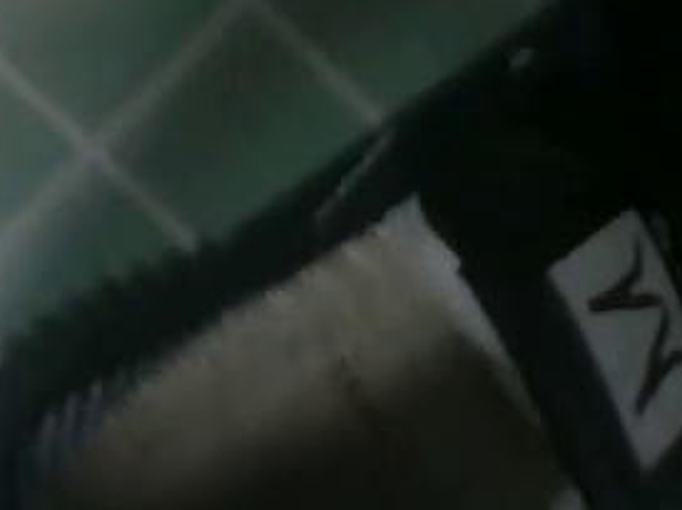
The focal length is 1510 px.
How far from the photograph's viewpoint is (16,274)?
0.855ft

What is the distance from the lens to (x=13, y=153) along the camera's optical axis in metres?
0.260

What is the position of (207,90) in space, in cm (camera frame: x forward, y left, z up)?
(26.4, 2.3, 2.8)

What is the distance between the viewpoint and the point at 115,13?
26.0 centimetres

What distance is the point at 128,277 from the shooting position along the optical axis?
0.263 metres

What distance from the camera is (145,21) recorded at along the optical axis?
261mm

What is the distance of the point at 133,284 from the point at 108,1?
0.047m

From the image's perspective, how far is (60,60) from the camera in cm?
26.0

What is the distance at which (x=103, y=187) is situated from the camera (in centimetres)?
26.2

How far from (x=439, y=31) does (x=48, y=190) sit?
0.073 m

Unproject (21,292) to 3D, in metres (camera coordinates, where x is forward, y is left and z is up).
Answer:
(0.261, 0.054, -0.007)

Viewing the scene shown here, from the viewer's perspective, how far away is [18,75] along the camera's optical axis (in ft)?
0.849

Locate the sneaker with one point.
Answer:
[446,394]
